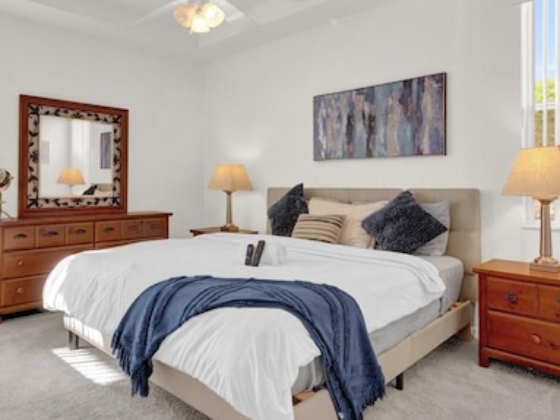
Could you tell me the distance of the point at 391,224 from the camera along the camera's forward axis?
3.39m

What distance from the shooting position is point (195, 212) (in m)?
5.78

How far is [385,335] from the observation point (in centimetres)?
238

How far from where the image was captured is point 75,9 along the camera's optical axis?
402 centimetres

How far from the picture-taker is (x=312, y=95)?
14.8ft

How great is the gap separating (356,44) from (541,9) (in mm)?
1478

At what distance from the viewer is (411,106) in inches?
150

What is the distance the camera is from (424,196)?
3723 millimetres

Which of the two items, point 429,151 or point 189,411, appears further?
point 429,151

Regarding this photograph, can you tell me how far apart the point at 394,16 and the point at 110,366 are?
3501 mm

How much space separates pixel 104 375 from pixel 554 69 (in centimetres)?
356

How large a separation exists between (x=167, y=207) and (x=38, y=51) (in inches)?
84.7

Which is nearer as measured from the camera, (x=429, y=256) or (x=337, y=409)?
(x=337, y=409)

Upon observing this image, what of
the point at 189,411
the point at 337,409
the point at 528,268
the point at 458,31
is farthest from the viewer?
the point at 458,31

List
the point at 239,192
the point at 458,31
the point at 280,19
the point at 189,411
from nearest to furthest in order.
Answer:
the point at 189,411 < the point at 458,31 < the point at 280,19 < the point at 239,192

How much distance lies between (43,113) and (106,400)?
9.82ft

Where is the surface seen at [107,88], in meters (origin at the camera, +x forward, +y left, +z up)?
(4.78, 1.88, 1.32)

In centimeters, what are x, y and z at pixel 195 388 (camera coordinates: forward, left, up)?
(205, 38, -79)

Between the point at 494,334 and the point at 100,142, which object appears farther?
the point at 100,142

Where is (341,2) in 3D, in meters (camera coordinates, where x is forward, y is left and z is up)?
(3.85, -0.52, 1.79)

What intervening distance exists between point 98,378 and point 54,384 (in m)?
0.24

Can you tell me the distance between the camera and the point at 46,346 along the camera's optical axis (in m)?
3.24

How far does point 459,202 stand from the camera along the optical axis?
3.53 m
